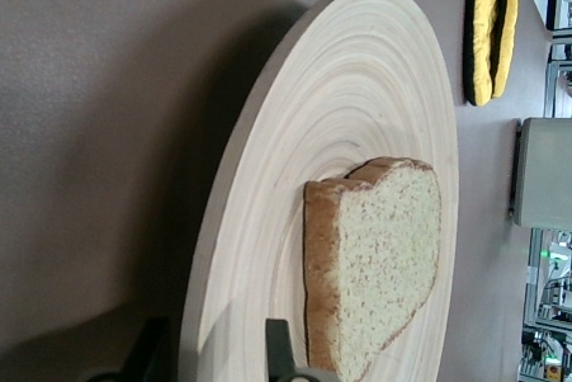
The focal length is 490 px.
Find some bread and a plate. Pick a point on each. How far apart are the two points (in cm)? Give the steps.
Bread: pixel (372, 234), depth ≈ 27.1 cm
Plate: pixel (351, 90), depth ≈ 25.5 cm
Gap across the image ≈ 7.7 cm
Depth gap = 27.1 - 25.5 = 1.6 cm
Distance = sqrt(gap across the image^2 + depth gap^2) = sqrt(7.7^2 + 1.6^2) = 7.9 cm
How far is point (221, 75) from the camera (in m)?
0.210
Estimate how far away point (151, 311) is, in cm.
18.6
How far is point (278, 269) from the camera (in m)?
0.228
